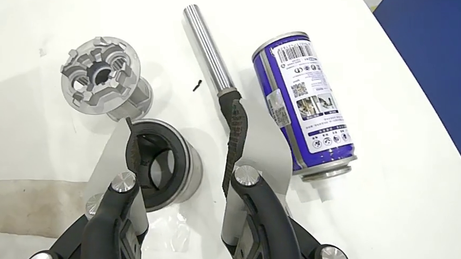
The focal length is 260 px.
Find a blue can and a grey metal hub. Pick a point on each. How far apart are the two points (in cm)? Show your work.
Blue can: pixel (301, 101), depth: about 15.9 cm
Grey metal hub: pixel (88, 92), depth: about 16.6 cm
Gap across the image: about 13.5 cm
Depth gap = 16.6 - 15.9 = 0.7 cm
Distance = sqrt(gap across the image^2 + depth gap^2) = sqrt(13.5^2 + 0.7^2) = 13.5 cm
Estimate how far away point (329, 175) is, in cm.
15.3
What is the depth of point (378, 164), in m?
0.184
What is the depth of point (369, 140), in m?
0.189
